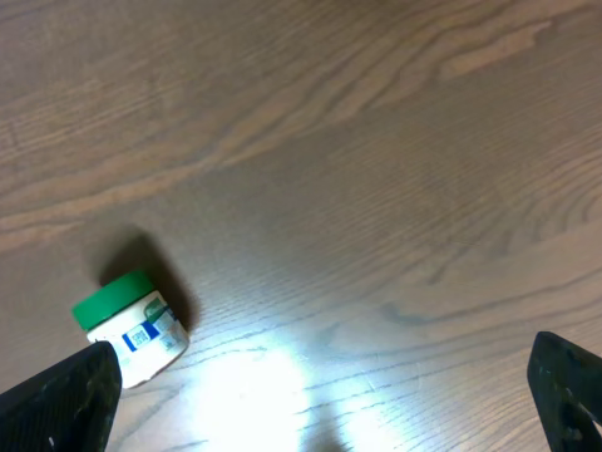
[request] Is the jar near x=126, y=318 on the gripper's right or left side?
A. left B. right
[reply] A
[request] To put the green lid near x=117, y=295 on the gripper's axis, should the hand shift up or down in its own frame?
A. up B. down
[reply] B
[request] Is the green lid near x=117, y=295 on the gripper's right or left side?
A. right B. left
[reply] B
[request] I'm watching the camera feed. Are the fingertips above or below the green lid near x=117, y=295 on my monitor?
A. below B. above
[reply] A
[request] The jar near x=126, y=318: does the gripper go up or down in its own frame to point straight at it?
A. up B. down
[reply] B
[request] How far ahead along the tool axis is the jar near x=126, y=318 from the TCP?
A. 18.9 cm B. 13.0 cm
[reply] A
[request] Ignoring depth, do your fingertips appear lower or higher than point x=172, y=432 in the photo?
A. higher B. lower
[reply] A
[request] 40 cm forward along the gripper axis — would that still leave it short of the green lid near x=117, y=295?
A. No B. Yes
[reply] A
